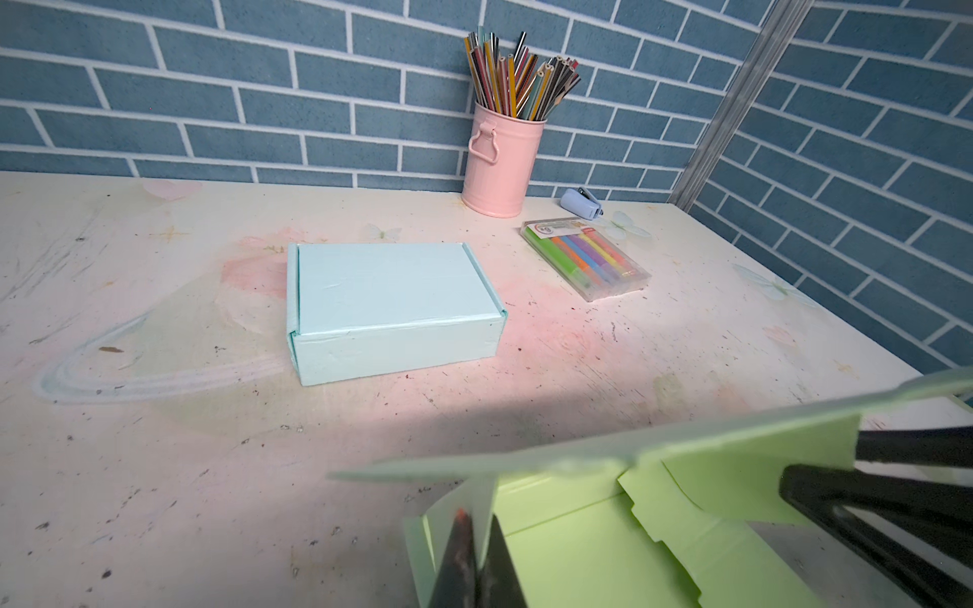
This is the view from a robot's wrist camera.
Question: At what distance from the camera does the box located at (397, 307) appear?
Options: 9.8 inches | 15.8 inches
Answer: 9.8 inches

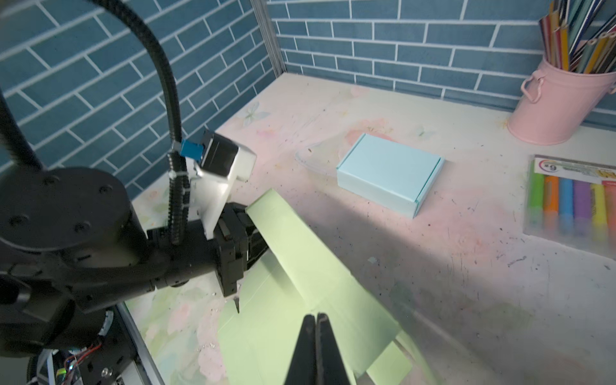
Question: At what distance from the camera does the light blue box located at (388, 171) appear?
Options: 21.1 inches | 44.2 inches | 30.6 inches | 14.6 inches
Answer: 14.6 inches

